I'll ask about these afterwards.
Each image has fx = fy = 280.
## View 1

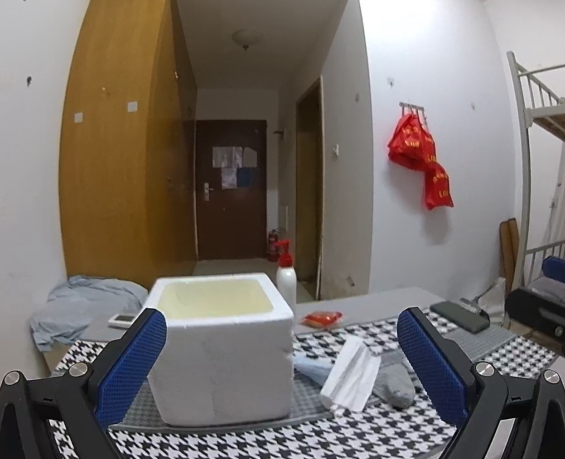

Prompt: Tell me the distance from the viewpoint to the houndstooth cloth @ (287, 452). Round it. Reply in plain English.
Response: The camera is 25 cm from the houndstooth cloth @ (287, 452).

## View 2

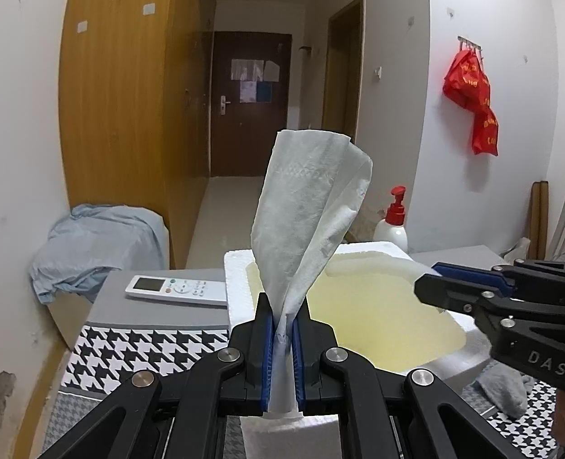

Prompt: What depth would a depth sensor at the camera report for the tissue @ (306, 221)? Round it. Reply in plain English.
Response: 10 cm, roughly.

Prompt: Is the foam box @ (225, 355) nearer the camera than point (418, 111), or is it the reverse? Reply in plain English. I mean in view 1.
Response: The nearer one is the foam box @ (225, 355).

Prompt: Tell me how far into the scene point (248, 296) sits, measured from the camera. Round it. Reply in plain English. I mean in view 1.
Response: The camera is 44 cm from point (248, 296).

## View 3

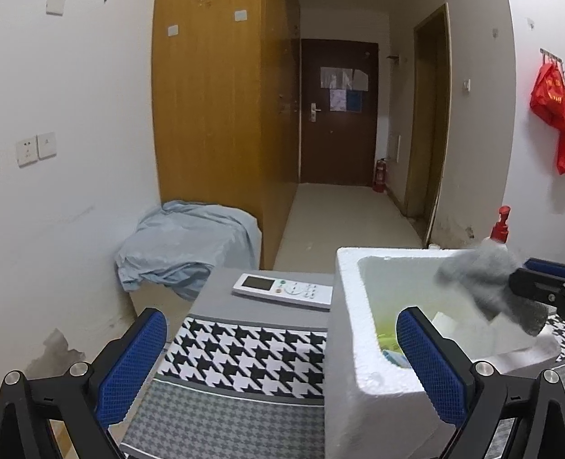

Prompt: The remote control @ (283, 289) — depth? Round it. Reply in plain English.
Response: 45 cm.

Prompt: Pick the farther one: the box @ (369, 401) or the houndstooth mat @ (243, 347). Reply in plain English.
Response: I'd go with the houndstooth mat.

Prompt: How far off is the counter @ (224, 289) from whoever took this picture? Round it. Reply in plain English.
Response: Maybe 48 cm.

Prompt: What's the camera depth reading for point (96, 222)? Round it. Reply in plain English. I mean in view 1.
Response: About 132 cm from the camera.

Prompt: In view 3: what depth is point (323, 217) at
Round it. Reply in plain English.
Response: It's about 278 cm away.

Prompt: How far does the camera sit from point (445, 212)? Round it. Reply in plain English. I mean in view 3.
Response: Around 182 cm.

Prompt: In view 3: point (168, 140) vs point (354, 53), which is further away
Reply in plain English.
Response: Point (354, 53) is the farther one.

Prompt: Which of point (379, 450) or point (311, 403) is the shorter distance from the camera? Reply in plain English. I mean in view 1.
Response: Point (379, 450) is in front.

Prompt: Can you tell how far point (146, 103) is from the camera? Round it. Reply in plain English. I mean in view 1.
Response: Around 129 cm.

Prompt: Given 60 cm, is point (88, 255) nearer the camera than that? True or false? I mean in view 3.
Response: False

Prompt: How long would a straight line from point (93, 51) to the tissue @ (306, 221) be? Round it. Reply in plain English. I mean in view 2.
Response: Looks like 145 cm.

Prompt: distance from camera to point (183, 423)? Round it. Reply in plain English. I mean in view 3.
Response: Point (183, 423) sits about 24 cm away.

